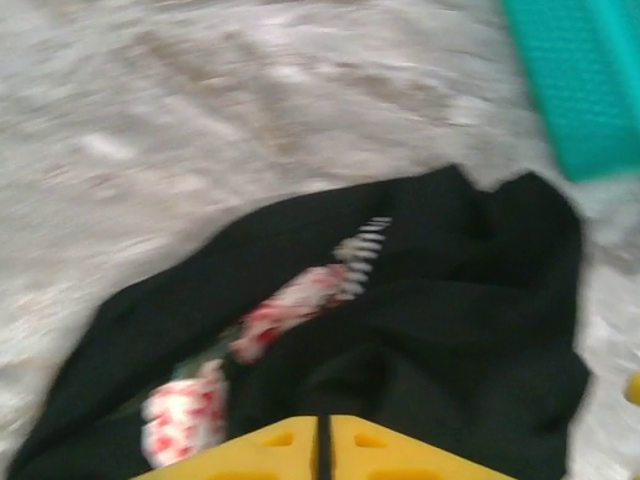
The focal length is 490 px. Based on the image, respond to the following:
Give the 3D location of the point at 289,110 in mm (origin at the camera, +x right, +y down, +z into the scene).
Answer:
(-24, -99, 375)

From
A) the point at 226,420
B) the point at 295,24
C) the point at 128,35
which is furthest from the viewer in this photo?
the point at 295,24

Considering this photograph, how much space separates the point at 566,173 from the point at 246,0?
0.335 metres

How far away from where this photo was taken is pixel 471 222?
34.9 cm

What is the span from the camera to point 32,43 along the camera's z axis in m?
0.312

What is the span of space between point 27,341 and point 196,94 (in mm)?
195

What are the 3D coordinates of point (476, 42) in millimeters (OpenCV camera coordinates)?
(156, -197, 491)

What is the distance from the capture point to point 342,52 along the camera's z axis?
0.415m

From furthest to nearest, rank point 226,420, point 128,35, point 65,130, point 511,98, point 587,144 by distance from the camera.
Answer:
point 511,98, point 587,144, point 128,35, point 65,130, point 226,420

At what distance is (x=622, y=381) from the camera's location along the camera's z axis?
1.397 feet

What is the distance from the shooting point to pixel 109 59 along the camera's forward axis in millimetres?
330

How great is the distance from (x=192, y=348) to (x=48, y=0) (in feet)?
0.828

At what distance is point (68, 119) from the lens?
30.6cm

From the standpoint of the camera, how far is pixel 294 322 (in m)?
0.299

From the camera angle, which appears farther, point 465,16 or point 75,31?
point 465,16

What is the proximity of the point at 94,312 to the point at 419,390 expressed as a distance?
0.180 metres

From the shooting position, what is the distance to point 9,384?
0.249 m

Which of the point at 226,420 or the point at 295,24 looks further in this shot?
the point at 295,24

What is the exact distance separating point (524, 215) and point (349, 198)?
12.4 cm

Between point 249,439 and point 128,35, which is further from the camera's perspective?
point 128,35

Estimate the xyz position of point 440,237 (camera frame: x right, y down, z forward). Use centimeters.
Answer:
(8.1, -0.1, 32.6)

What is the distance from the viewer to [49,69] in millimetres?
311

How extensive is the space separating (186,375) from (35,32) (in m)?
0.242
